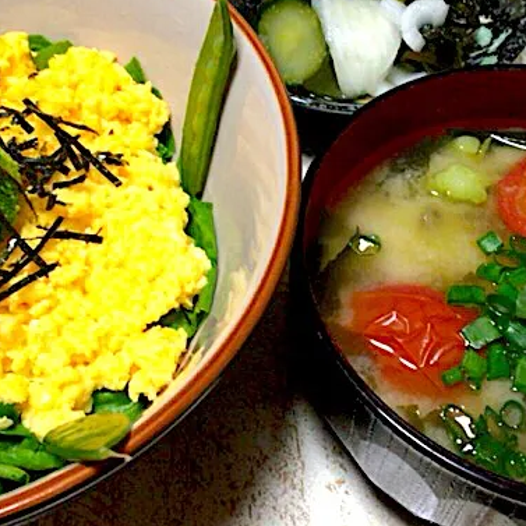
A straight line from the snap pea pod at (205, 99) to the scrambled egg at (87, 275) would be 4.8 cm long.
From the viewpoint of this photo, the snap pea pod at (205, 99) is 30.8 cm away.
